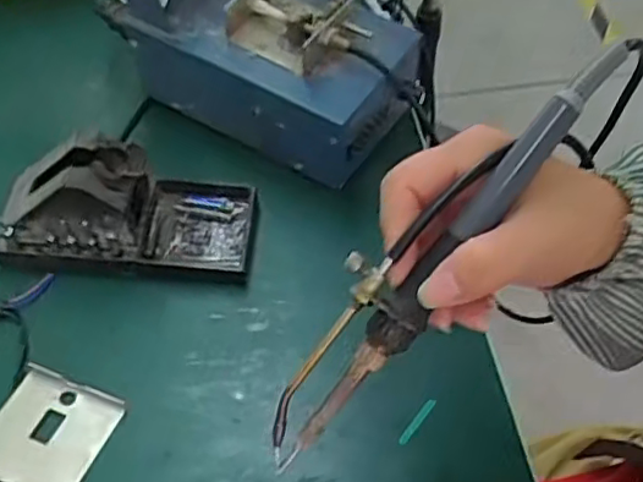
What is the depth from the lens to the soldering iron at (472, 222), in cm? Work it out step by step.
Edge pixels: (275, 414), (642, 42)
True size across the view ≈ 21.0 cm
Size in the image = √((642 - 275)² + (414 - 42)²) = 523 px
Focal length ≈ 720 px
Distance from the camera = focal length · true size / size in the image = 720 · 21.0 / 523 = 28.9 cm
